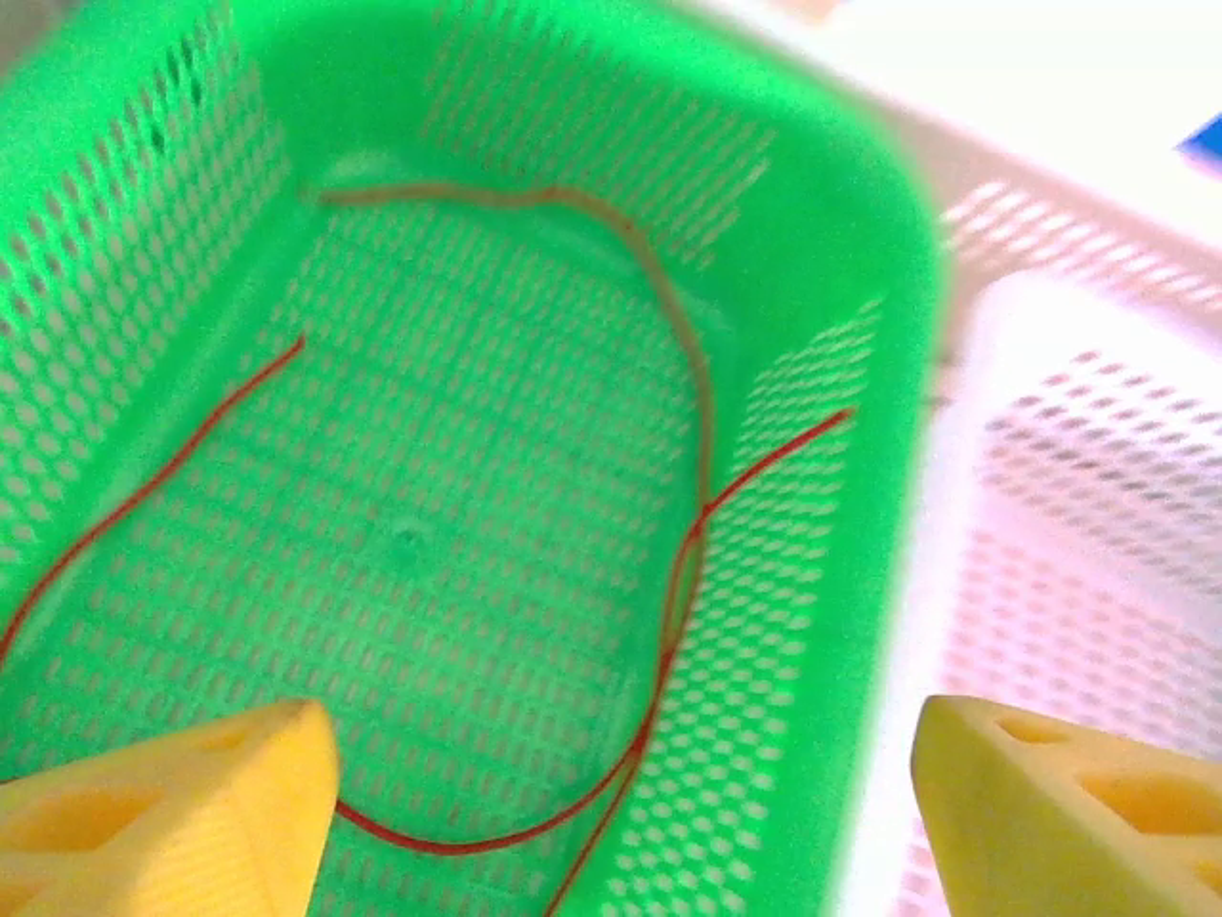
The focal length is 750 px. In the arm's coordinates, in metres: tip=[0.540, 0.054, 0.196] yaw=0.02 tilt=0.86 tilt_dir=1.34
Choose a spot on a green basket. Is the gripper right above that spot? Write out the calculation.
Green basket: pixel (422, 539)
Spot straight below the gripper: (483, 749)
Gap right in the image: about -0.026 m
Gap up in the image: about 0.071 m
Image right, in the arm's axes = (cos(yaw), sin(yaw)) = (cos(0.02), sin(0.02)) = (1.000, 0.020)
Image up, in the arm's axes = (-sin(yaw), cos(yaw)) = (-0.020, 1.000)
Move = gap right * image right + gap up * image up = -0.026 * (1.000, 0.020) + 0.071 * (-0.020, 1.000) = (-0.027, 0.070) m
Target = tip + move = (0.540, 0.054) + (-0.027, 0.070) = (0.513, 0.124) m
Distance to move = sqrt((-0.027)^2 + 0.070^2) = 0.075 m
Lined up (within 0.02 m)? 0.075 >= 0.02, so no
